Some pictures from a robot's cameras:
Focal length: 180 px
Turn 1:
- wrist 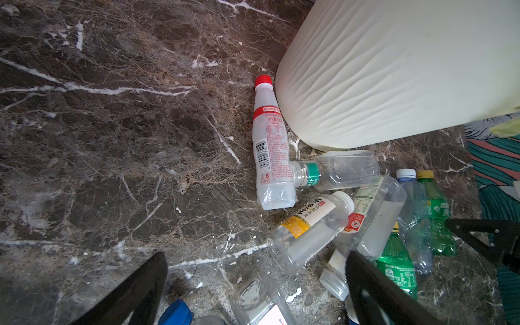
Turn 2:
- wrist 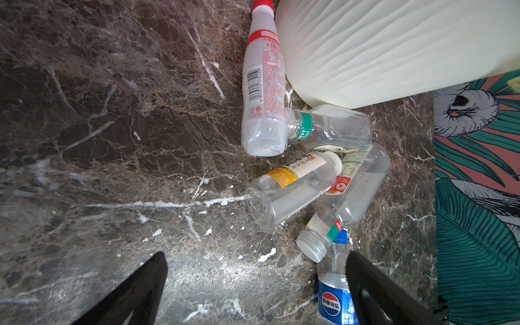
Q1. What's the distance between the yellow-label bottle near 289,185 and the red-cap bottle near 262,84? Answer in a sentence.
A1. The yellow-label bottle near 289,185 and the red-cap bottle near 262,84 sit about 0.113 m from each other.

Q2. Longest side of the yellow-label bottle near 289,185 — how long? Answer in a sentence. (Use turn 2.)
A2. A ruler laid along the yellow-label bottle near 289,185 would read about 0.149 m.

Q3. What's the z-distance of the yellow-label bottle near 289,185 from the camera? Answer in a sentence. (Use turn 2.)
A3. Along the camera's viewing axis, the yellow-label bottle near 289,185 is 0.212 m out.

